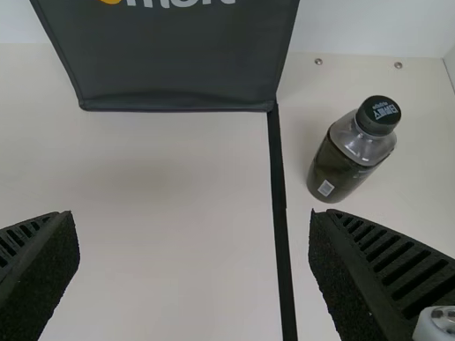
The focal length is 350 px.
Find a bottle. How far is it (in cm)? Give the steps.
Position in the image: (352, 151)
Edges: (330, 126), (375, 169)
Span in pixels = √((375 − 330)² + (169 − 126)²) = 62 px
True span ≈ 6.9 cm
Distance from the camera = focal length × true span ÷ span in pixels = 350 × 6.9 ÷ 62 = 39.0 cm
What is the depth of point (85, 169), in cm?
48.4
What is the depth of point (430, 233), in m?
0.467
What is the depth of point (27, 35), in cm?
56.7
